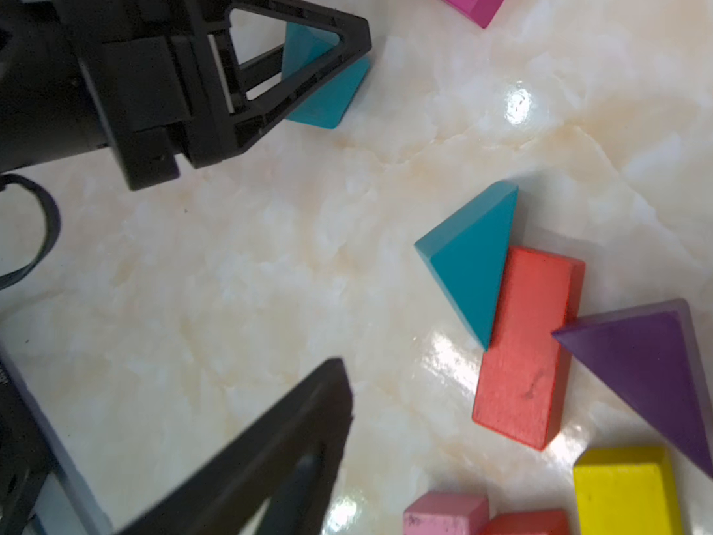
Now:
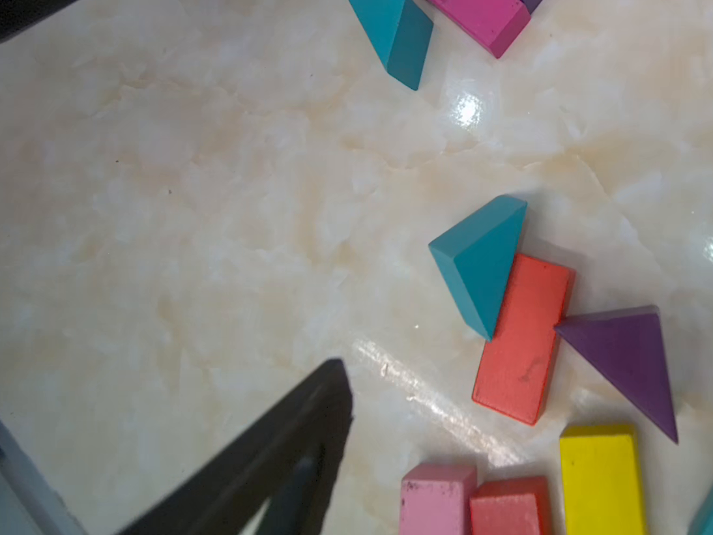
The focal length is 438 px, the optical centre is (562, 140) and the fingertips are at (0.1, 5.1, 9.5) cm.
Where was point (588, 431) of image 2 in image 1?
[608, 457]
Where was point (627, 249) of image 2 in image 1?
[645, 232]
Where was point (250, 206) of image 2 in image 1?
[254, 218]
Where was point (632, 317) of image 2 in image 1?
[646, 317]
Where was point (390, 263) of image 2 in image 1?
[388, 267]
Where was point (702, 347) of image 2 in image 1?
out of view
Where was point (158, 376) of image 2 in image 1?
[183, 396]
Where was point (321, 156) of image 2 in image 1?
[316, 159]
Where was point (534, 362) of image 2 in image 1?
[538, 375]
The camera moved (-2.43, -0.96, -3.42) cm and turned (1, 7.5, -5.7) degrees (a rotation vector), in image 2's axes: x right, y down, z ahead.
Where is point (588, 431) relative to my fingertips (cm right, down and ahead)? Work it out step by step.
In image 1: (608, 457)
Lens distortion: small
Without the rotation = (608, 457) rotated by (-1, -7.5, 5.7) degrees = (518, 469)
Disparity in x = 518 − 588 = -70 px
Pixels from centre = 518 − 562 = -44 px
Depth = (focal length × move right − pixels from centre × move ahead) / disparity = (438 × (-2.43) − (-44) × (-3.42)) / (-70) = (-1064.34 − 150.48) / (-70) = -1214.82 / (-70) = 17.4 cm
Right of the camera ≈ 1.0 cm
Down from the camera ≈ 10.8 cm
Offset = (right, down, depth) − fingertips = (1.0, 10.8, 17.4) − (0.1, 5.1, 9.5) = (0.9, 5.7, 7.9) cm
Is that point where the fingertips would close? no
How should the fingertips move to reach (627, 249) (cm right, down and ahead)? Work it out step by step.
In image 1: (645, 232)
Lens distortion: small
Without the rotation = (645, 232) rotated by (-1, -7.5, 5.7) degrees = (577, 243)
Disparity in x = 577 − 627 = -50 px
Pixels from centre = 577 − 562 = 15 px
Depth = (focal length × move right − pixels from centre × move ahead) / disparity = (438 × (-2.43) − 15 × (-3.42)) / (-50) = (-1064.34 − (-51.3)) / (-50) = -1013.04 / (-50) = 20.3 cm
Right of the camera ≈ 3.0 cm
Down from the camera ≈ 4.7 cm
Offset = (right, down, depth) − fingertips = (3.0, 4.7, 20.3) − (0.1, 5.1, 9.5) = (2.9, -0.4, 10.8) cm
Is that point where the fingertips would close? no
